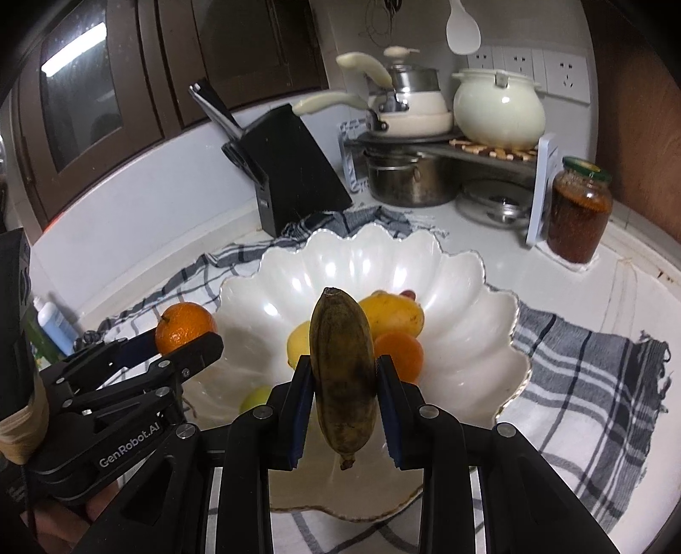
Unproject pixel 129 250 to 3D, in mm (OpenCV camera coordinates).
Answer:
(-432, -86, 392)

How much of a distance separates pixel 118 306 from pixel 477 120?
741 mm

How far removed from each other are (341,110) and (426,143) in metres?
0.209

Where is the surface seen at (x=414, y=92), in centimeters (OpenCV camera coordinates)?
(12.1, -34.7, 34.5)

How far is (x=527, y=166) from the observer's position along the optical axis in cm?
25.7

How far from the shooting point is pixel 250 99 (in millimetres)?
436

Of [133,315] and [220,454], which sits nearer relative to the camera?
[220,454]

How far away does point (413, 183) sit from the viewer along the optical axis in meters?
0.433

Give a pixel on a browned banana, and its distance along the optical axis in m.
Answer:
(343, 375), 0.104 m

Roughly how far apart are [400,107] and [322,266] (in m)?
0.319

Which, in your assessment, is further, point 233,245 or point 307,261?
point 233,245

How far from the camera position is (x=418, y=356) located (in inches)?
7.52

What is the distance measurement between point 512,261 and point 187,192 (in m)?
0.571

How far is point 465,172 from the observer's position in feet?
1.460

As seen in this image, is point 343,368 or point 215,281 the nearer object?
point 343,368

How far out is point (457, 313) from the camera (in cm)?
23.2

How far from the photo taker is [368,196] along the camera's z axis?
54.6cm

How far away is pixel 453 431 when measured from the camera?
66mm
